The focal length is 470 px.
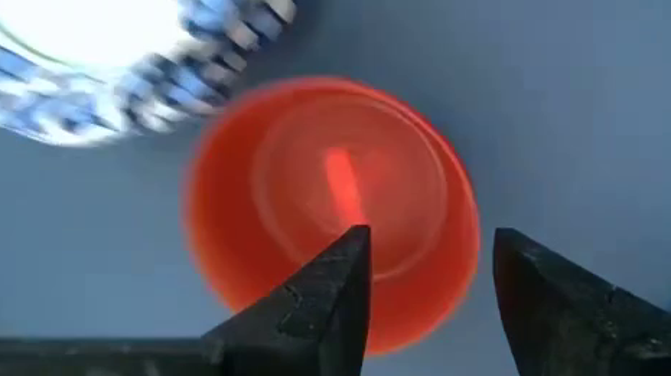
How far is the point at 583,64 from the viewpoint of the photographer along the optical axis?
176mm

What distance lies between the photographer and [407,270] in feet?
0.656

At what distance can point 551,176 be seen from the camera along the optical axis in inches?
7.55

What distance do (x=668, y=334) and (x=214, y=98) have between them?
150mm

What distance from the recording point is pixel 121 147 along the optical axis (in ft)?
0.827

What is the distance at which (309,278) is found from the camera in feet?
0.256

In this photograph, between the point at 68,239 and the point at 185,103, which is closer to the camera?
the point at 185,103

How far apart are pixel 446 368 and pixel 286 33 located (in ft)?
0.584

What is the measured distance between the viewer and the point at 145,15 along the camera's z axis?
0.578ft

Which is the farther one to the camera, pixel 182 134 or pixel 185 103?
pixel 182 134

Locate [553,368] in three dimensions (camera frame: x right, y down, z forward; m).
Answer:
(0.035, 0.029, 0.073)

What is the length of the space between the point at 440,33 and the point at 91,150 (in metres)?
0.189

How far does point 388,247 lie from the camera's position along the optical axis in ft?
0.668

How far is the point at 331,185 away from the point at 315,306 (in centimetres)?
13.7

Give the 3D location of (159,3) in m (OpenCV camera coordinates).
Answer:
(-0.063, -0.067, 0.174)

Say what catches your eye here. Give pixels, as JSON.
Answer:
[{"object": "red bowl", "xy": [332, 231]}]

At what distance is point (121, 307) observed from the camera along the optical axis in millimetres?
290
